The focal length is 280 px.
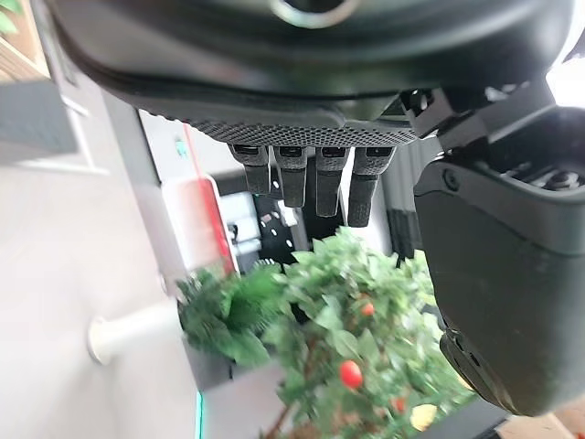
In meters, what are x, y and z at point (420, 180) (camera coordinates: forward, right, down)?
(0.078, 0.032, -0.014)

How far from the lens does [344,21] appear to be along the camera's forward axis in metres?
0.04

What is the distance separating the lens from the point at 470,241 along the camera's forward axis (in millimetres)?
70

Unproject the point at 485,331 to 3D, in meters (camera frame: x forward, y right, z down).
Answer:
(0.079, 0.051, 0.029)

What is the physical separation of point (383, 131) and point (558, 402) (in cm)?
8.7

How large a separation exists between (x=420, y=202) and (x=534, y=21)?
47mm

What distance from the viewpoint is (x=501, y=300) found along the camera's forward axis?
6.9 cm

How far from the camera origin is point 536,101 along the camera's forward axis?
0.05m

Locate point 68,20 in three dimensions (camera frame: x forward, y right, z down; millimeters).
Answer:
(42, -37, -32)

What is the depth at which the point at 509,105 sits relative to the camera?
0.173 ft

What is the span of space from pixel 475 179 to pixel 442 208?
0.01m

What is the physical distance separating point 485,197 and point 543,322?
3.1cm

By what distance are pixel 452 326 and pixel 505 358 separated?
18 mm

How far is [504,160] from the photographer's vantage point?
0.06 meters

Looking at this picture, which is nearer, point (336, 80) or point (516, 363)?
point (336, 80)

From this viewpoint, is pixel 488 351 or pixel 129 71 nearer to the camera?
pixel 129 71

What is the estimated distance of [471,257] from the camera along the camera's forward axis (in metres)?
0.07

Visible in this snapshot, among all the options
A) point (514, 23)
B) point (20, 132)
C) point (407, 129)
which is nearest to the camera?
point (514, 23)

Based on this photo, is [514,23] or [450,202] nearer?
[514,23]

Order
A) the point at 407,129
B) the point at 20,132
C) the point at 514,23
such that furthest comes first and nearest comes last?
1. the point at 20,132
2. the point at 407,129
3. the point at 514,23

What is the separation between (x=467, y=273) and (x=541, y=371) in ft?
0.10

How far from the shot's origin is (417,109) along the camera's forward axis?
0.06 m

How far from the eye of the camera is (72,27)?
43 millimetres
